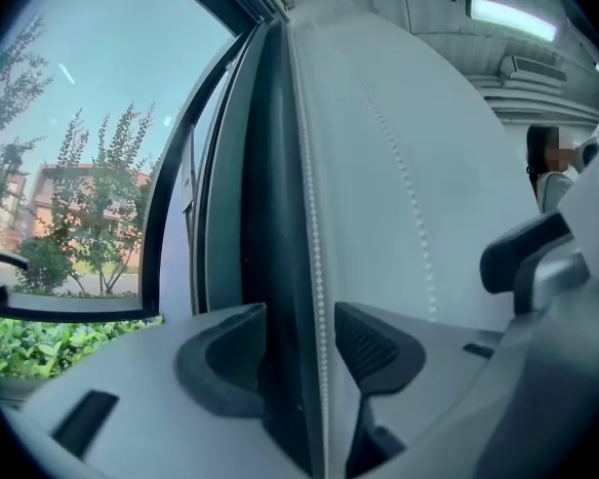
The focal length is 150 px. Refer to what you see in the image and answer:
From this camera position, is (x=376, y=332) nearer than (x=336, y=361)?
Yes

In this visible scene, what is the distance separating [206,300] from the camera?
0.10m

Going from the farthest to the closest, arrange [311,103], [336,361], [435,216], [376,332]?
[311,103]
[336,361]
[435,216]
[376,332]

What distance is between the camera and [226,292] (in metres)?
0.11

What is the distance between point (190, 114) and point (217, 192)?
26.7cm

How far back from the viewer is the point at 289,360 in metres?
0.12

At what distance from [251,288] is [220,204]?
3.17 inches

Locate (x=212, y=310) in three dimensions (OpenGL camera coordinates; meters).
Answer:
(-0.065, -0.054, -0.103)

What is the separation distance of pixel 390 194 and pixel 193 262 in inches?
6.71

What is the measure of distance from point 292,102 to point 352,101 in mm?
85

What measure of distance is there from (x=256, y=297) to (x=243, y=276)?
0.02 m

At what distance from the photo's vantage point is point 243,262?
0.448ft

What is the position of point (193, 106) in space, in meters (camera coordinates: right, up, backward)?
(-0.209, 0.257, -0.202)

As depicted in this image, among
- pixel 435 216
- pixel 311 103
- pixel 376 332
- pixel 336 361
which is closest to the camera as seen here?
pixel 376 332

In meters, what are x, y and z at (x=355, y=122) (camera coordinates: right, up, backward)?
(0.062, 0.128, -0.137)

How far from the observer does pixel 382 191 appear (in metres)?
0.12

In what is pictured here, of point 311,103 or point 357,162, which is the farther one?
point 311,103

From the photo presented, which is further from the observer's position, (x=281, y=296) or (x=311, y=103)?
(x=311, y=103)

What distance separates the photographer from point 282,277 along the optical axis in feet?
0.41

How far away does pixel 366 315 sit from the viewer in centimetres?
7.1

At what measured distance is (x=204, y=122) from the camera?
0.734ft

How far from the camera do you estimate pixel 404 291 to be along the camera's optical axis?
0.11m

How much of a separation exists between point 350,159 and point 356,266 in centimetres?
10.5
